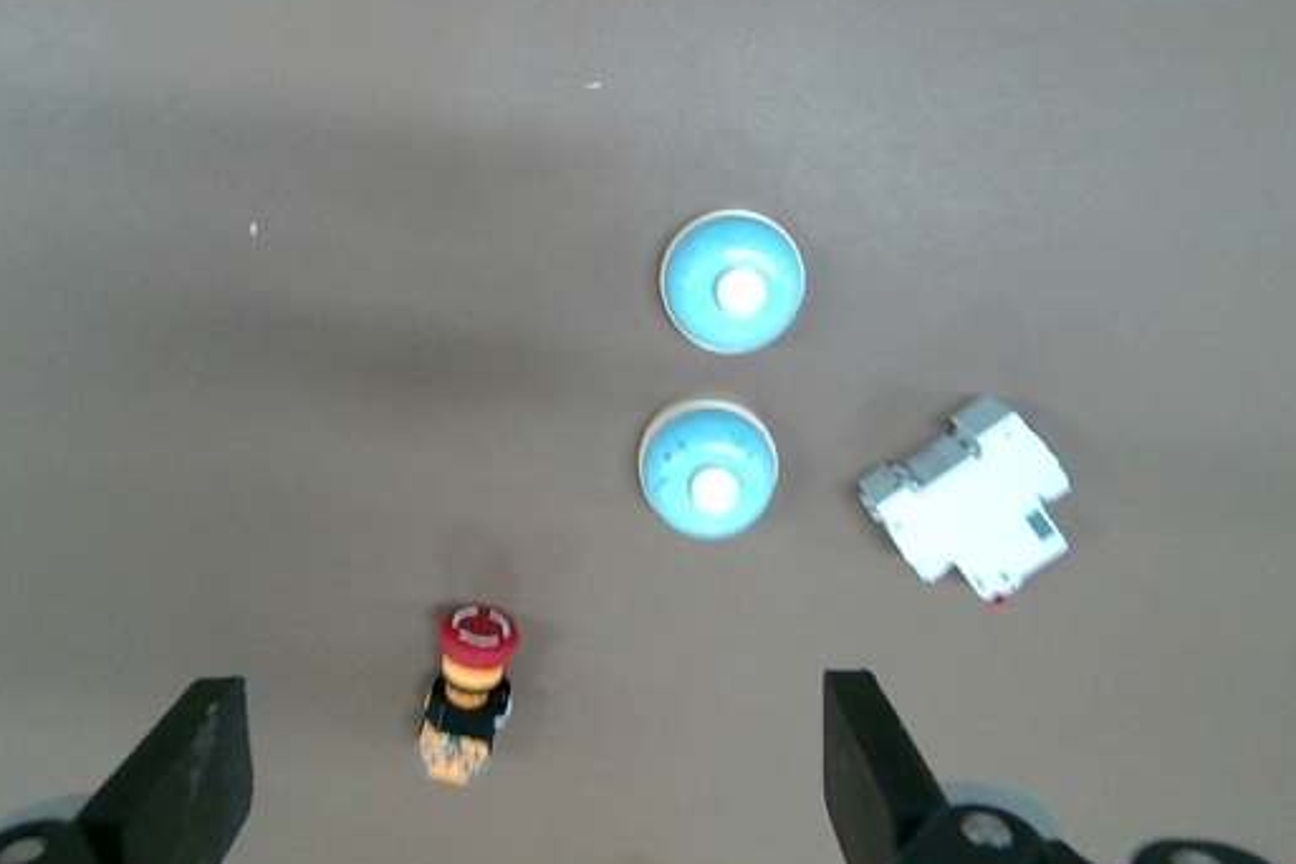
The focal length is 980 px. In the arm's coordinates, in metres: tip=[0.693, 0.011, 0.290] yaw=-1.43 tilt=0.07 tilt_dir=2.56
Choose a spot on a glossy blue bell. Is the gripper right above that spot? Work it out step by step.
Glossy blue bell: at (731, 269)
Going straight down, the gripper lands at: (597, 359)
Offset right in the image ~ 0.059 m
Offset up in the image ~ 0.044 m
Image right, in the arm's axes = (cos(yaw), sin(yaw)) = (cos(-1.43), sin(-1.43)) = (0.140, -0.990)
Image up, in the arm's axes = (-sin(yaw), cos(yaw)) = (0.990, 0.140)
Move = offset right * image right + offset up * image up = 0.059 * (0.140, -0.990) + 0.044 * (0.990, 0.140) = (0.052, -0.052) m
New position = tip + move = (0.693, 0.011) + (0.052, -0.052) = (0.745, -0.041) m
Distance to move = sqrt(0.052**2 + (-0.052)**2) = 0.074 m
Lined up (within 0.02 m)? 0.074 >= 0.02, so no
